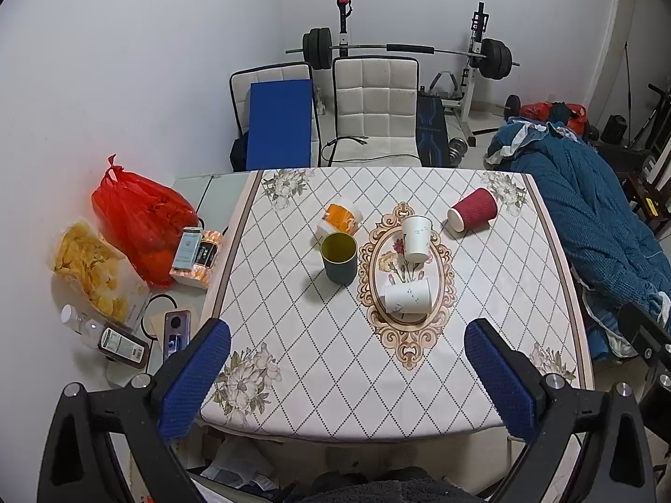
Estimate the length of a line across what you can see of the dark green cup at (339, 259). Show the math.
Real size ~ 10.7 cm
Endpoints: (339, 232), (339, 283)
Size in the image = 283 - 232 = 51 px
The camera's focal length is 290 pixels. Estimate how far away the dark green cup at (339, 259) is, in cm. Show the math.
Depth = focal length * real size / size in the image = 290 * 10.7 / 51 = 60.8 cm
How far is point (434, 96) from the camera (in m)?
2.084
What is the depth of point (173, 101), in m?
0.775
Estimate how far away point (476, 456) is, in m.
0.868
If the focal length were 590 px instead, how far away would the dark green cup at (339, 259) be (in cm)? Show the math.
Depth = focal length * real size / size in the image = 590 * 10.7 / 51 = 123.8 cm
